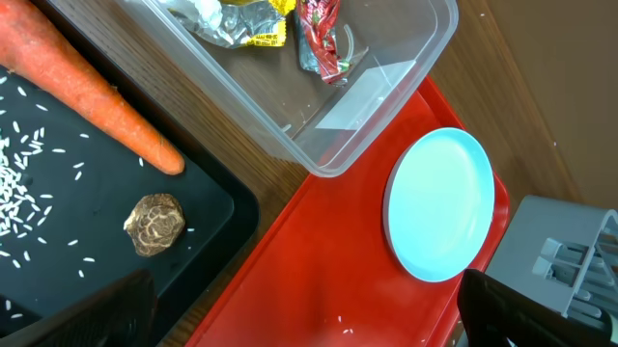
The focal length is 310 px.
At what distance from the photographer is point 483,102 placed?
16.87 inches

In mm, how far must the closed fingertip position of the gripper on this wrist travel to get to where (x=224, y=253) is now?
170

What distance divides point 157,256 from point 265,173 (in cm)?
11.1

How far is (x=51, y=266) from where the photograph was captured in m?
0.215

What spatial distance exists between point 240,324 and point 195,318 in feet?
0.139

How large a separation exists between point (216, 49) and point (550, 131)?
1.776ft

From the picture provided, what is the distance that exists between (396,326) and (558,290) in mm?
210

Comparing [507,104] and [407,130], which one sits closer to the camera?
[407,130]

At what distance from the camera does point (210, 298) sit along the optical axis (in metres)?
0.265

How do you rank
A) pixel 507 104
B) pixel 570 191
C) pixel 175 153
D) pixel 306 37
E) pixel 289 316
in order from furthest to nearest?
pixel 570 191
pixel 507 104
pixel 289 316
pixel 306 37
pixel 175 153

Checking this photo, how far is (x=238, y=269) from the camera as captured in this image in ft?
0.902

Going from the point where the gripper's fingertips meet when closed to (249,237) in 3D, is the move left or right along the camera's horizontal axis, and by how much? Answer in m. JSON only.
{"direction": "left", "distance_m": 0.045}

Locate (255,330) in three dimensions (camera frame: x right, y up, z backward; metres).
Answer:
(-0.051, -0.145, -0.289)

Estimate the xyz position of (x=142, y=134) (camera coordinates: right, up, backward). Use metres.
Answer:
(-0.116, 0.028, -0.216)

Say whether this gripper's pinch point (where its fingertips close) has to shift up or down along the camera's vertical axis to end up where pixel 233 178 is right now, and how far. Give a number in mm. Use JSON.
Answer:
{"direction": "up", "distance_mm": 30}

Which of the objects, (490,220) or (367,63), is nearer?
(367,63)

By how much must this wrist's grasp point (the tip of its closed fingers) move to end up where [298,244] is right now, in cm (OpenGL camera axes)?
(-1.0, -3.4, -21.0)

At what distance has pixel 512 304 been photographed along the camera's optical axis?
0.233 feet

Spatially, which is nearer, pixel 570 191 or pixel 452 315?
pixel 452 315

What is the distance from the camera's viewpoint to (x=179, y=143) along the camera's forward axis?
237 mm

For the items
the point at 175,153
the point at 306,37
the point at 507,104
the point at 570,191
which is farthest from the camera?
the point at 570,191

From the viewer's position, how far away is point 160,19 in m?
0.155

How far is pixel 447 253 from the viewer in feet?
1.331

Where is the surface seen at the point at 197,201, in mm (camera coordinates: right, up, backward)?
(-93, -23, -258)

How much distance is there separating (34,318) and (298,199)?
21.3cm

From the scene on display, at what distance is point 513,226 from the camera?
0.475 m

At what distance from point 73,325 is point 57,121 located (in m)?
0.204
